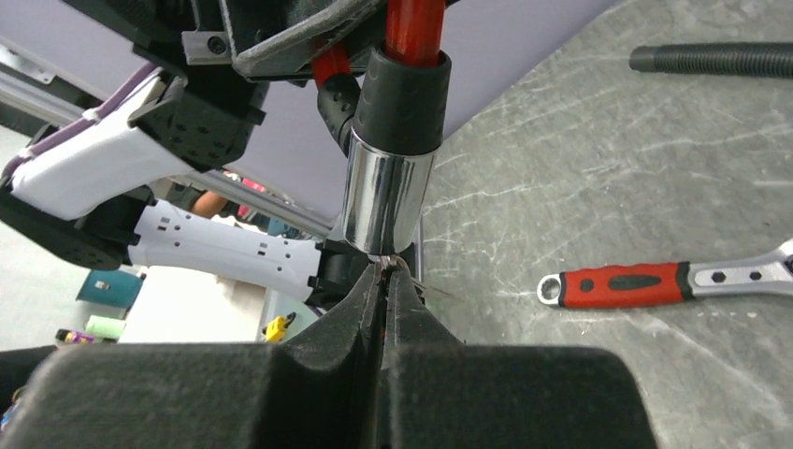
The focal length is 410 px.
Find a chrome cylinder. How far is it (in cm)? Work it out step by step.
Location: (386, 177)
Opposite edges: (346, 188), (421, 206)
Apparent size = sqrt((421 - 346)^2 + (206 - 188)^2) = 77 px
Real size ≈ 2.2 cm
Depth = focal length * real size / apparent size = 410 * 2.2 / 77 = 11.7 cm
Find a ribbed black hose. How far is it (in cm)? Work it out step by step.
Location: (761, 60)
Opposite edges: (711, 43), (711, 74)
Apparent size = 74 - 43 = 31 px
Real size ≈ 2.6 cm
Depth = focal length * real size / apparent size = 410 * 2.6 / 31 = 34.4 cm
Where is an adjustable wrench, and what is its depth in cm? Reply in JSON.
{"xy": [645, 284], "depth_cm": 32.2}
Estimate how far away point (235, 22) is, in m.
0.129
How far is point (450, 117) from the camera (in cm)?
67.0
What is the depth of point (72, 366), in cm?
3.3
